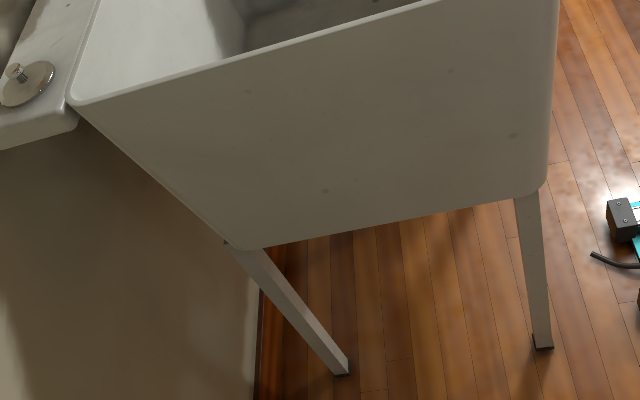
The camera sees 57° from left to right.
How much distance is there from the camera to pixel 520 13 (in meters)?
0.498

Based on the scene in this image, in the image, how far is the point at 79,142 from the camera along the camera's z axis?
2.659 feet

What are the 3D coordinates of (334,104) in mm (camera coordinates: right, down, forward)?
(15, -96, 586)

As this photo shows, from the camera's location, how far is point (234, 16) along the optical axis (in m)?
1.074

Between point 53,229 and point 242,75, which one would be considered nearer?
point 242,75

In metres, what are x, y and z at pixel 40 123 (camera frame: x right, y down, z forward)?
(-0.285, -0.078, 0.596)

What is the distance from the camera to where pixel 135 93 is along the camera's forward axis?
56.4cm

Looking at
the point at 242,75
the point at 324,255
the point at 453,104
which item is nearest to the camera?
the point at 242,75

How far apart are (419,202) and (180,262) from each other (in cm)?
46.1

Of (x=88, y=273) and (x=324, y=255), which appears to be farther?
(x=324, y=255)

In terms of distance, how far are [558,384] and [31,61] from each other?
3.329 feet

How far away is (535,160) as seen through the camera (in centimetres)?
67.9

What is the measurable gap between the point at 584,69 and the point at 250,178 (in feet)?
3.735

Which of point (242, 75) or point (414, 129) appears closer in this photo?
point (242, 75)

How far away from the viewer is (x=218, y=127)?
61.0 cm

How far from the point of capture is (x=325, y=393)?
1.232m

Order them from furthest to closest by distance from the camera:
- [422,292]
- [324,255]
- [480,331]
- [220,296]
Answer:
1. [324,255]
2. [422,292]
3. [480,331]
4. [220,296]

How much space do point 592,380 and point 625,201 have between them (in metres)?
0.365

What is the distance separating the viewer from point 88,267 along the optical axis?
2.541ft

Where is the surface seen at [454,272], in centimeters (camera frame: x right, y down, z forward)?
(29.7, 16.0, 129.0)

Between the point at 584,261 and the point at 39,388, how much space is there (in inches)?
40.32

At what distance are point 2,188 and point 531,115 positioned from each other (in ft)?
1.927

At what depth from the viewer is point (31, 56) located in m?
0.670
